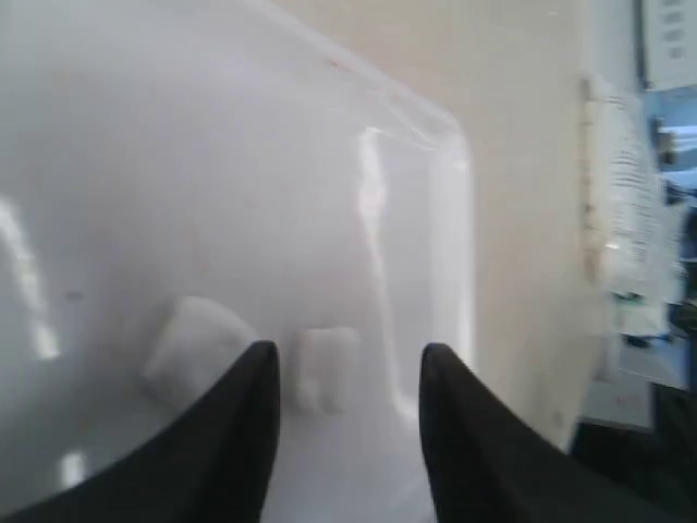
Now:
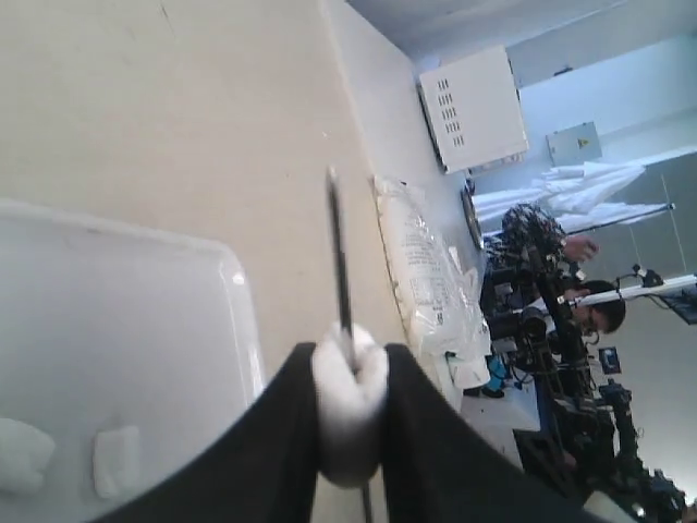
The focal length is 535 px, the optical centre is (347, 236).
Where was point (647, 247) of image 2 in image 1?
out of view
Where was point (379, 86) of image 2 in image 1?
out of view
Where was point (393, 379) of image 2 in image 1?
on the gripper
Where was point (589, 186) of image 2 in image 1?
out of view
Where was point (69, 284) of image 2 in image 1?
[288, 129]
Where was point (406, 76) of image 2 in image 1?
out of view
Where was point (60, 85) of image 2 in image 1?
out of view
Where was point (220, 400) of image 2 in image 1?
[430, 311]
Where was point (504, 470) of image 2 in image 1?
on the gripper
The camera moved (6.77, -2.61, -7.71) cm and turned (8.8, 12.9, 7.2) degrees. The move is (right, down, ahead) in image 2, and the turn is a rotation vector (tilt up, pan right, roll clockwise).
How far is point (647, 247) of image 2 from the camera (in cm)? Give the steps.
Same point in image 1: out of view, so can't triangulate
Depth ~ 477.5 cm
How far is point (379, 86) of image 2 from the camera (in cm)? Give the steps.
Same point in image 1: out of view, so can't triangulate
Depth ~ 107.1 cm
